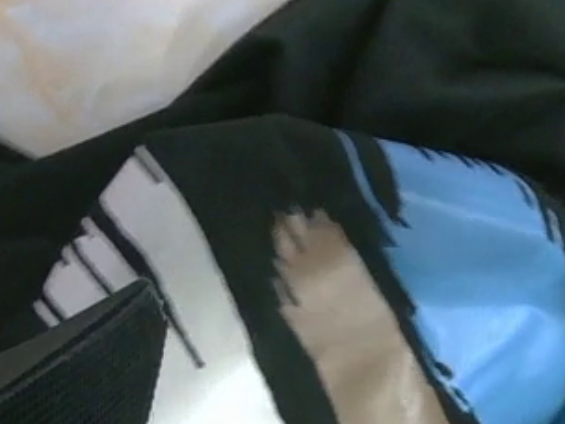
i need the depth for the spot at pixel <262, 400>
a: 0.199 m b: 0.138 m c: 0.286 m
a

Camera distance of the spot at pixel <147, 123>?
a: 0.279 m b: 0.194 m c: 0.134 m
b

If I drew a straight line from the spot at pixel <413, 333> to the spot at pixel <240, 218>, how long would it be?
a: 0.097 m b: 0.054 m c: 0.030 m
b

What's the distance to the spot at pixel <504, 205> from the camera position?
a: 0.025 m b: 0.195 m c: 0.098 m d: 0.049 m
b

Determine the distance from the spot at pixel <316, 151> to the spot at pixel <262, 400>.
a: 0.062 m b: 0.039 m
a

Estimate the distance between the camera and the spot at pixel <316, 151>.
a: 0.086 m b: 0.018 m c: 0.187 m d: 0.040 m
c

